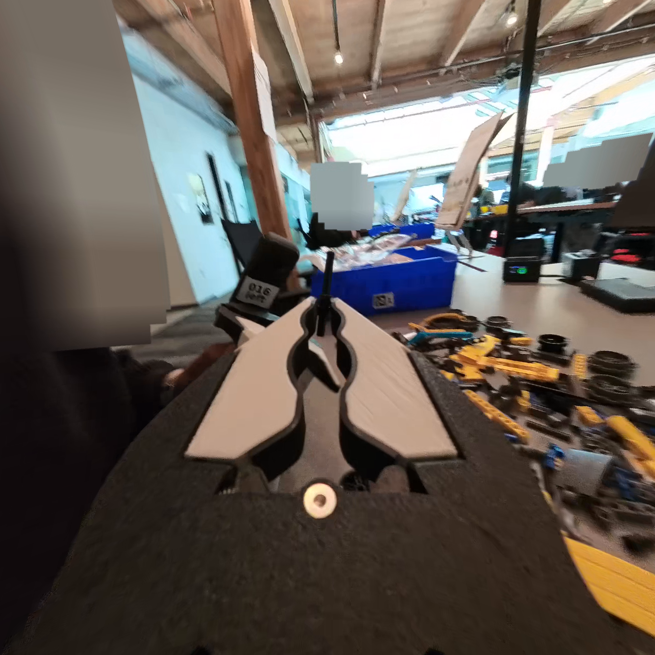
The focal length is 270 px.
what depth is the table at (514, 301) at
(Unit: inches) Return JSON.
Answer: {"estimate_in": 21.0}
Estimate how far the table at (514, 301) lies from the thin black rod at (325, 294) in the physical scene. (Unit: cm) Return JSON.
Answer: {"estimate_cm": 53.0}
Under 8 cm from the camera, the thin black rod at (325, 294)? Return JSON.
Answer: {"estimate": false}
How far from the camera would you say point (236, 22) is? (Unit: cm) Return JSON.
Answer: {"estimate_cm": 152.6}
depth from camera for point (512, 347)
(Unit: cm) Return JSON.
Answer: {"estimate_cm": 32.5}
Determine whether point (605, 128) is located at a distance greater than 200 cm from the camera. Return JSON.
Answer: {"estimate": true}
